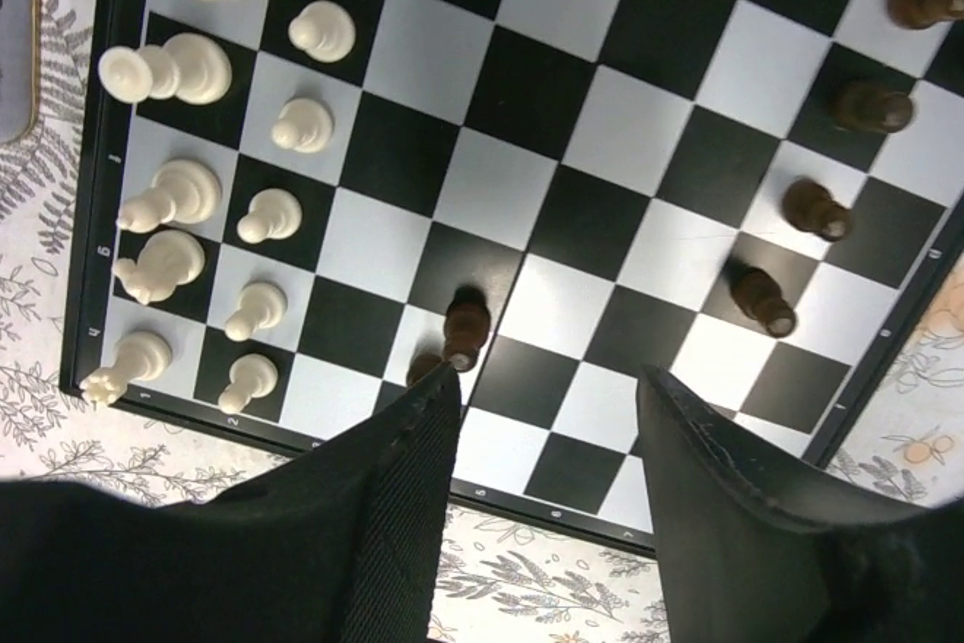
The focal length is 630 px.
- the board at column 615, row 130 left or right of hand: right
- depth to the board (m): 0.196
